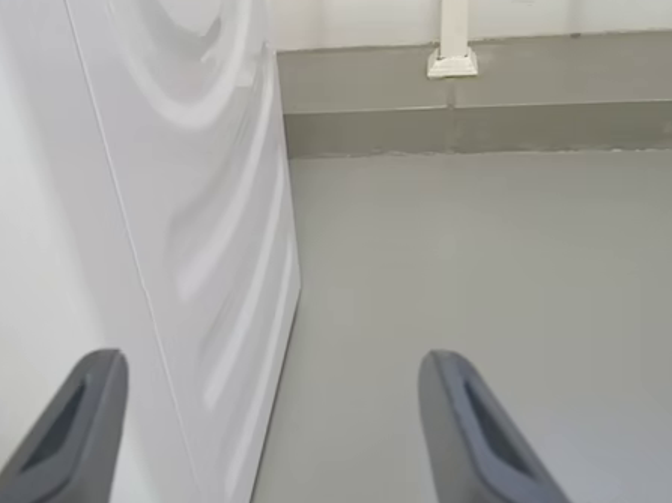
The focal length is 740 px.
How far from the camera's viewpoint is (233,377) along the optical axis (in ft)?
1.737

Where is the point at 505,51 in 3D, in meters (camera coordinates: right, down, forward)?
(0.254, -0.305, 1.147)

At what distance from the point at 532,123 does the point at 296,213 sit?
33.7 cm

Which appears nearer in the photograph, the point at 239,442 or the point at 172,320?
the point at 172,320

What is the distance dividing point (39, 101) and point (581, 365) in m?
0.580

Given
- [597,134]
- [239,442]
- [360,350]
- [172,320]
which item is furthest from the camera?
[597,134]

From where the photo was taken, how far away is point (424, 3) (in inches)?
42.71

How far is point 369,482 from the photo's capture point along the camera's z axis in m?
0.608

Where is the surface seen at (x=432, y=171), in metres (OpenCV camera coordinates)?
(0.129, -0.110, 1.033)

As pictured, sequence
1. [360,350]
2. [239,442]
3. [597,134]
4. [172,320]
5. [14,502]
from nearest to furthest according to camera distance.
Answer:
1. [14,502]
2. [172,320]
3. [239,442]
4. [360,350]
5. [597,134]

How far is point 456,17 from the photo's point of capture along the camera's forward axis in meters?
1.018

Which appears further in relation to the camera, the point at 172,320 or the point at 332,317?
the point at 332,317

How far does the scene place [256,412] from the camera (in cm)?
59.7

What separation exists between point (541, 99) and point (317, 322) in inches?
17.97

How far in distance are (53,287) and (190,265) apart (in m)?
0.137

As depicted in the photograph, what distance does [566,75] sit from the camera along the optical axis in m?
1.057

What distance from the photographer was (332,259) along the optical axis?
873mm

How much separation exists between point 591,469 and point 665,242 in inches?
13.60

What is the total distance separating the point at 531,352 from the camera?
0.723 meters

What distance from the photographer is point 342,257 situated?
0.872 meters

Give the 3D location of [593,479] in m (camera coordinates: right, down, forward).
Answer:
(0.200, 0.181, 0.600)

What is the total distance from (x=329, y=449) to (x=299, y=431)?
33 millimetres

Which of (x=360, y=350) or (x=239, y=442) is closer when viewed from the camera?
(x=239, y=442)
